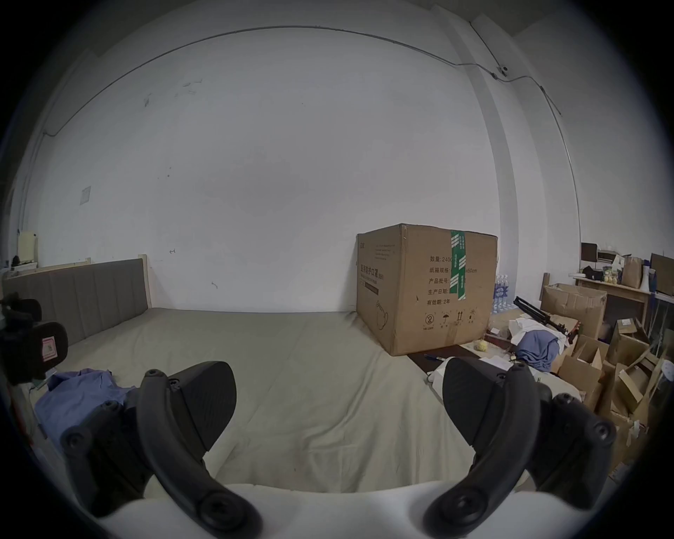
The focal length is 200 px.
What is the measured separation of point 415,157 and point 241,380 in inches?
65.54

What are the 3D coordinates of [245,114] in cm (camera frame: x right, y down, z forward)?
(-65.6, -111.3, 105.2)

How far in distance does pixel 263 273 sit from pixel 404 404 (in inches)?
41.49

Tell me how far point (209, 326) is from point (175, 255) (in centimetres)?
61.8

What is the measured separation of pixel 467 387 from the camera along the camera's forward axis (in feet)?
0.214

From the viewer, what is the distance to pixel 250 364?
602 mm

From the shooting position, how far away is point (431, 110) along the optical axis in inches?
49.47

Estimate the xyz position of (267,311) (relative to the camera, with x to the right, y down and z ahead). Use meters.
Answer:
(-0.446, 0.269, 1.227)

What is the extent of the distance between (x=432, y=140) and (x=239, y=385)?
1.923 m

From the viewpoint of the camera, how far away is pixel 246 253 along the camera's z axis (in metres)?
1.171

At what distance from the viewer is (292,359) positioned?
0.670m

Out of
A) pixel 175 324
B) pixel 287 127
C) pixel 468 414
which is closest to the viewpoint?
pixel 468 414

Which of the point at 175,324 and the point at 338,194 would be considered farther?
the point at 338,194

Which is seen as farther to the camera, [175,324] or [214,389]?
[175,324]

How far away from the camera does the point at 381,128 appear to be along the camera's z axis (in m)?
1.216

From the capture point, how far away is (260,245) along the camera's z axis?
46.50 inches

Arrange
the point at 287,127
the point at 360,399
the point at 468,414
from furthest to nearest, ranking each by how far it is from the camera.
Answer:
the point at 287,127, the point at 360,399, the point at 468,414

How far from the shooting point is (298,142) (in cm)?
114.5

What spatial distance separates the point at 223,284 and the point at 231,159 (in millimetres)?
827

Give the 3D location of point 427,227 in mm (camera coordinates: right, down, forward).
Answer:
(331, -155, 672)

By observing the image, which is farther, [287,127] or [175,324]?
[287,127]

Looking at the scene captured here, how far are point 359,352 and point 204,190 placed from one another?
1.328 meters

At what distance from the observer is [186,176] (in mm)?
1031
